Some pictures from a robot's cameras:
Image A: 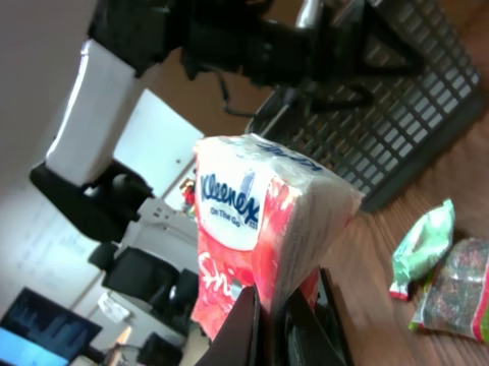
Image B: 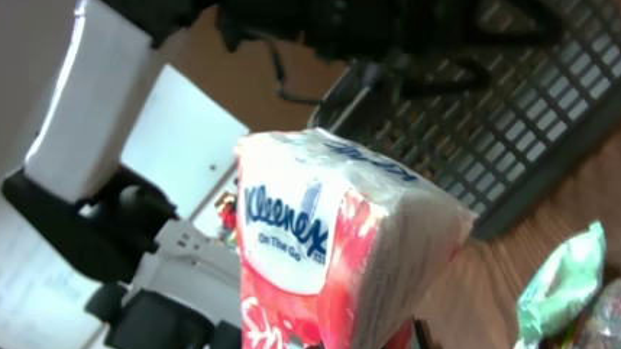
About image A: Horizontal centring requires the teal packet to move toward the left.
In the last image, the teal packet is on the right.
